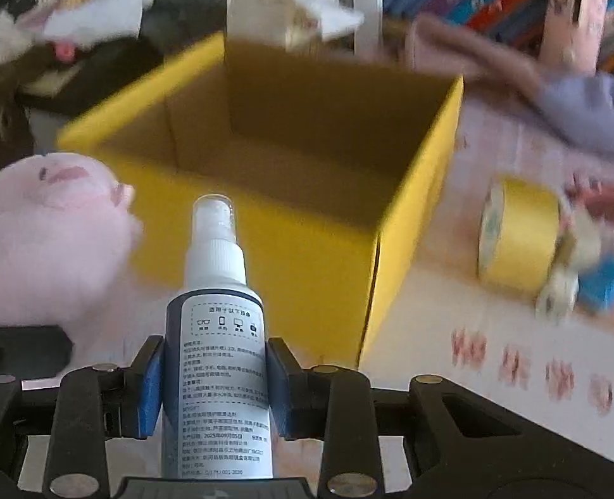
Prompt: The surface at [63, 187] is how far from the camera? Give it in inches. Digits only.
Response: 5.6

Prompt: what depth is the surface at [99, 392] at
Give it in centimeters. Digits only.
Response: 7.7

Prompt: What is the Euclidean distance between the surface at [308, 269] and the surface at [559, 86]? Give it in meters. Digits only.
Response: 0.430

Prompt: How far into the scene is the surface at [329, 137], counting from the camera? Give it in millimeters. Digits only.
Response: 450

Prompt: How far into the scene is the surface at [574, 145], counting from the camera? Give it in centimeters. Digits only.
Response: 50.9

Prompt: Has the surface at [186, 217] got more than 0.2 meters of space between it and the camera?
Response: Yes

